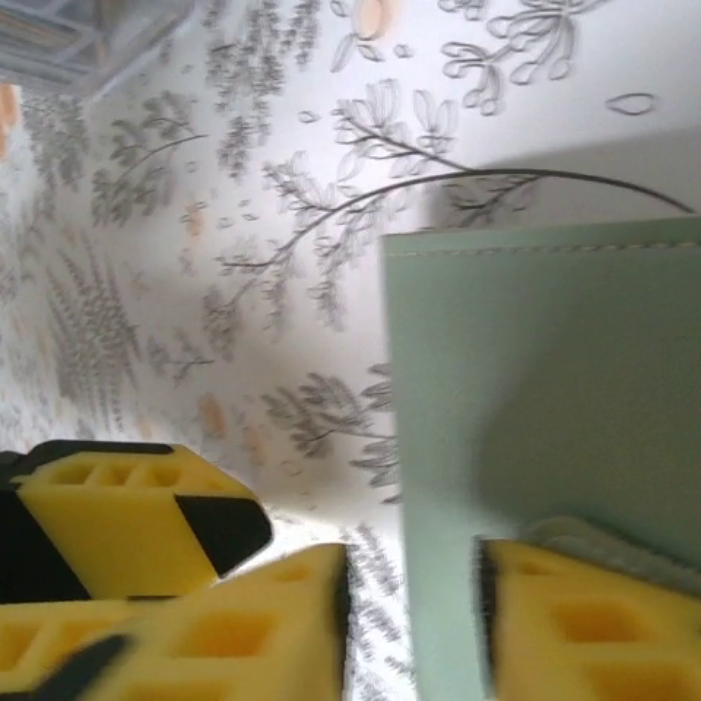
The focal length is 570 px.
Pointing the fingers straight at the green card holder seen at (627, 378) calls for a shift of 3 cm to the right and 4 cm up.
